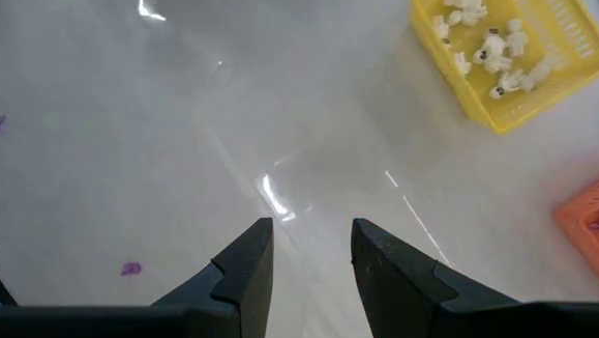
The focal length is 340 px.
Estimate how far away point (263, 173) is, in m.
0.365
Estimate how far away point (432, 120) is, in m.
0.346
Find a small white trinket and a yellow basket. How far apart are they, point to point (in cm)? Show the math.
Small white trinket: at (516, 38), depth ≈ 32.0 cm
Yellow basket: at (567, 37), depth ≈ 29.8 cm
Difference in the image plane ≈ 3.1 cm
Depth difference = 32.0 − 29.8 = 2.2 cm
Total distance = √(difference in the image plane² + depth difference²) = √(3.1² + 2.2²) = 3.8 cm
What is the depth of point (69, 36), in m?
0.377
